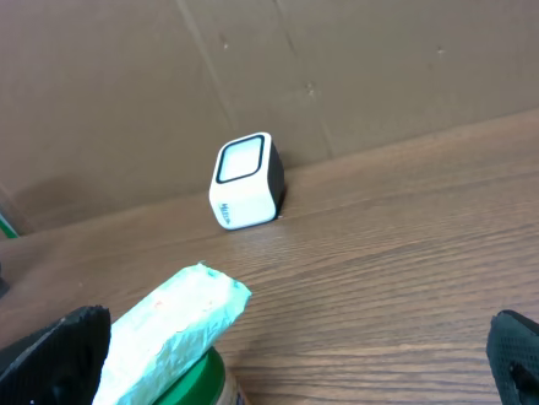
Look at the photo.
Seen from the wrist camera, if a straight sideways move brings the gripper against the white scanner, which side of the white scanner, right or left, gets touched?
right
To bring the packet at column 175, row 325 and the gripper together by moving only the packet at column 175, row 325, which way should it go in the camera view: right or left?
right
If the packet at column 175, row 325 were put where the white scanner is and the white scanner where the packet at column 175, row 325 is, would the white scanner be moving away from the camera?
no
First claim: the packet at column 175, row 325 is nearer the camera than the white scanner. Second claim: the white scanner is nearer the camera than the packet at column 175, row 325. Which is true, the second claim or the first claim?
the first claim
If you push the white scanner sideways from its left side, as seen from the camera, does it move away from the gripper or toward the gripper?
toward the gripper
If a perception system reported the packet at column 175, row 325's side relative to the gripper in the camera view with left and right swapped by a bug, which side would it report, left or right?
right
